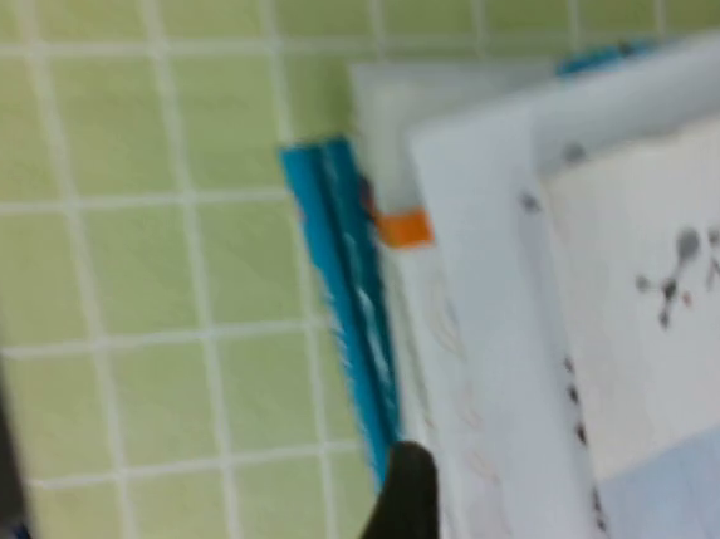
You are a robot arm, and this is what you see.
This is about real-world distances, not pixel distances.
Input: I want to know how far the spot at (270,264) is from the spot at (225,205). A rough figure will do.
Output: Approx. 0.03 m.
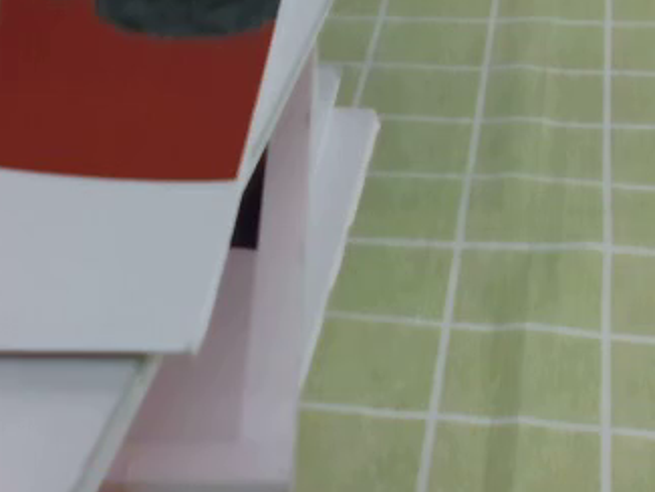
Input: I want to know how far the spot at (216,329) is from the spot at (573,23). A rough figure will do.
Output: Approx. 0.33 m.
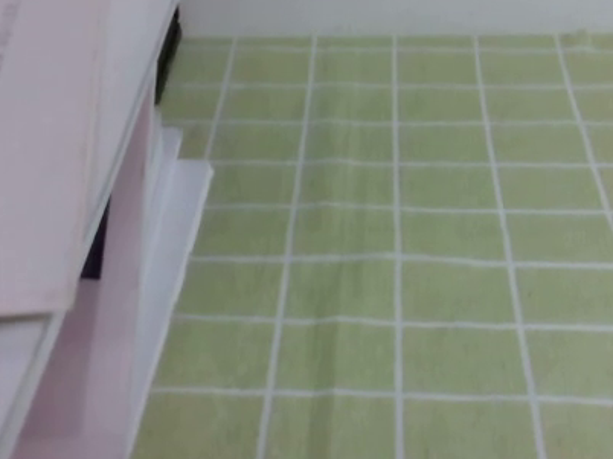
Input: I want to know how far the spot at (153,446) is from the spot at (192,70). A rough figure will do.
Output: Approx. 0.25 m.
